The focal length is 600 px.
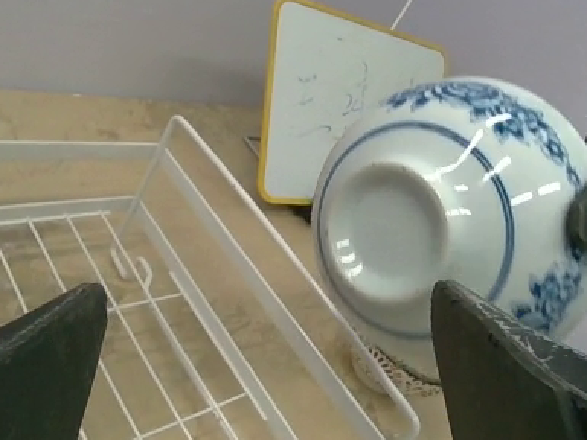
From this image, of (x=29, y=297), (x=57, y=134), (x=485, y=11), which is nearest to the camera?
(x=29, y=297)

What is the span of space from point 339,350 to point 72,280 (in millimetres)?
229

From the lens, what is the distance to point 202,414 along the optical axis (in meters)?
0.404

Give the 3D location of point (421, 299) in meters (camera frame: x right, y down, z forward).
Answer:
(0.042, 0.026, 0.193)

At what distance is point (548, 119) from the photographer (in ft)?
0.670

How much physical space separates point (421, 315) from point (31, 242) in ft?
1.125

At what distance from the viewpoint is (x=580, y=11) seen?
2.283 ft

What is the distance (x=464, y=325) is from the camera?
0.399 feet

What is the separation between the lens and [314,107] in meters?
0.629

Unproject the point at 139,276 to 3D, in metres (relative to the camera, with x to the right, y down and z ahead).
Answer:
(-0.122, 0.044, 0.473)

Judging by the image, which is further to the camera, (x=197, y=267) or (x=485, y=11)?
(x=485, y=11)

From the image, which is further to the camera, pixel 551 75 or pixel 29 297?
pixel 551 75

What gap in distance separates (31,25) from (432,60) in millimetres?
472

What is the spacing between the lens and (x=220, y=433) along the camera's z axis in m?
0.401

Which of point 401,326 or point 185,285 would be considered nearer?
point 401,326

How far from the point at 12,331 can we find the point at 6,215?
0.997 ft

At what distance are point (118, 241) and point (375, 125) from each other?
1.058 feet

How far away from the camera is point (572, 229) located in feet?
0.618

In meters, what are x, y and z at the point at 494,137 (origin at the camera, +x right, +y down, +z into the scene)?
(0.066, -0.027, 0.194)

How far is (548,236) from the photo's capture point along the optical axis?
188 mm

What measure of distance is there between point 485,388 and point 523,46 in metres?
0.735

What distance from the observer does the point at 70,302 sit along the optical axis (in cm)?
12.9

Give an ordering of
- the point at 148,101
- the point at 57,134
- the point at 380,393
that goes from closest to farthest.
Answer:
the point at 380,393 < the point at 57,134 < the point at 148,101
